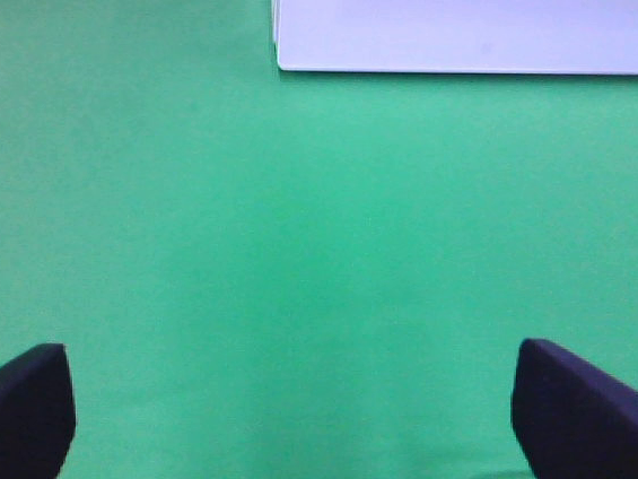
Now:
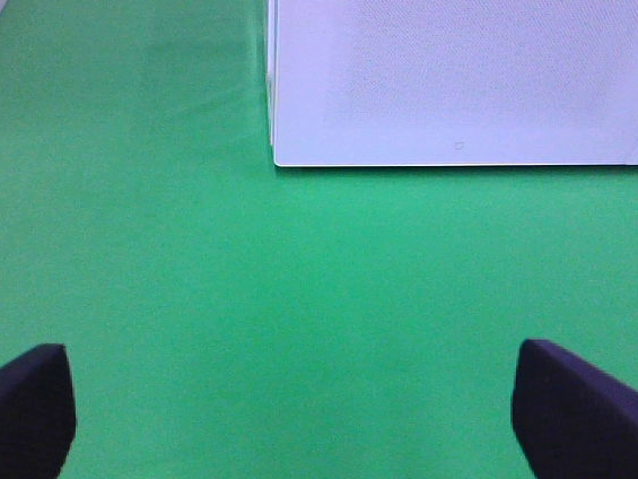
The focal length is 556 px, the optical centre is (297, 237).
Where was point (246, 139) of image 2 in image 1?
[246, 33]
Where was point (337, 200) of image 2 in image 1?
[347, 109]
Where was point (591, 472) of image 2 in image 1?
on the gripper
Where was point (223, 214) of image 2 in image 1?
[220, 123]
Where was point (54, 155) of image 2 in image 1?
[30, 48]
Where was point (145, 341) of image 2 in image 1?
[138, 265]
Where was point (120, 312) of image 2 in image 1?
[111, 233]
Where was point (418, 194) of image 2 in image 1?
[437, 104]
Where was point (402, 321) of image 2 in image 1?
[413, 249]
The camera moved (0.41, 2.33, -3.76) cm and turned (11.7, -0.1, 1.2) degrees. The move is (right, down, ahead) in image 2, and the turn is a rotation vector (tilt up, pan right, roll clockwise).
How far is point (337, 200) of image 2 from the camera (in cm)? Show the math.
Match in image 1: (347, 109)
Lens distortion: small
With the camera's turn undone = (347, 109) rotated by (-11.7, 0.1, -1.2) degrees = (345, 224)
Parallax in y = 224 - 200 = 24 px
Pixels from centre = 224 - 237 = -13 px
Depth = (focal length * move down - pixels from centre * move ahead) / parallax = (556 * 2.33 - (-13) * (-3.76)) / 24 = (1295.48 - 48.88) / 24 = 1246.6 / 24 = 51.9 cm
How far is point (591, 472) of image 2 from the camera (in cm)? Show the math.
Match in image 1: it moves with the camera, so can't triangulate
Depth by eye: about 9.7 cm
